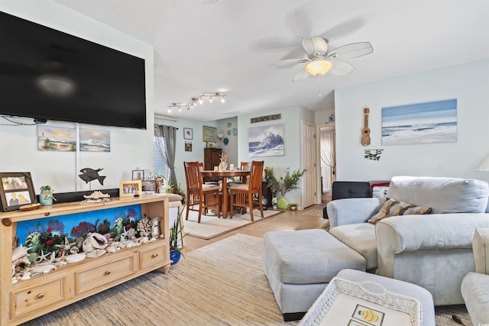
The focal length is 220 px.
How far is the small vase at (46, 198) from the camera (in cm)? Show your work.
Opposite edges: (46, 190), (46, 206)
Actual size ≈ 11.2 cm
Apparent size = 206 − 190 = 16 px
Distance from the camera = focal length × actual size / apparent size = 220 × 11.2 / 16 = 154.0 cm
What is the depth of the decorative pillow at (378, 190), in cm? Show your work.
Opposite edges: (368, 182), (389, 182)
Actual size ≈ 27.1 cm
Apparent size = 389 − 368 = 21 px
Distance from the camera = focal length × actual size / apparent size = 220 × 27.1 / 21 = 283.9 cm
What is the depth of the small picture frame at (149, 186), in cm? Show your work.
Opposite edges: (141, 186), (156, 186)
Actual size ≈ 14.7 cm
Apparent size = 156 − 141 = 15 px
Distance from the camera = focal length × actual size / apparent size = 220 × 14.7 / 15 = 215.6 cm
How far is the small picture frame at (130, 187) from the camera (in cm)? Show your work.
Opposite edges: (119, 188), (142, 188)
Actual size ≈ 20.4 cm
Apparent size = 142 − 119 = 23 px
Distance from the camera = focal length × actual size / apparent size = 220 × 20.4 / 23 = 195.1 cm
